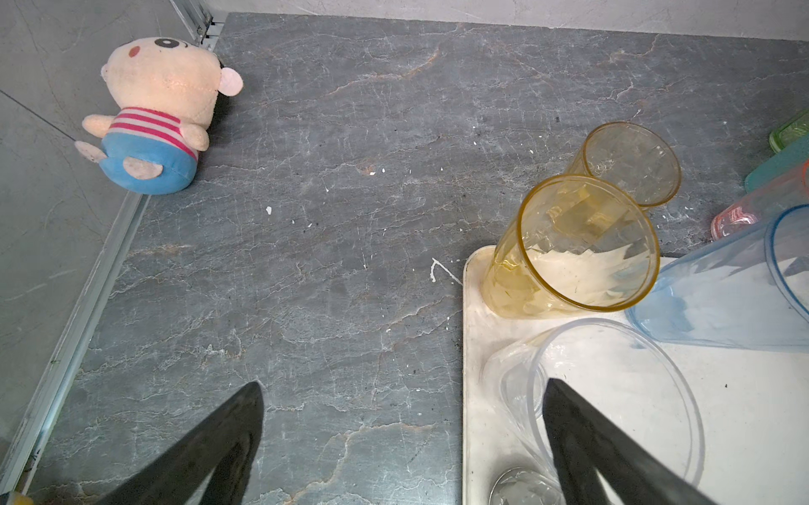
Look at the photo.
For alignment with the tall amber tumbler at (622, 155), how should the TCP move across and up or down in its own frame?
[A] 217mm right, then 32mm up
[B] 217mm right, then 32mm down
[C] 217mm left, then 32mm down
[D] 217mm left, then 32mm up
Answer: A
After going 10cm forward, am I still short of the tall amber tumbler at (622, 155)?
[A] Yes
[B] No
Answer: A
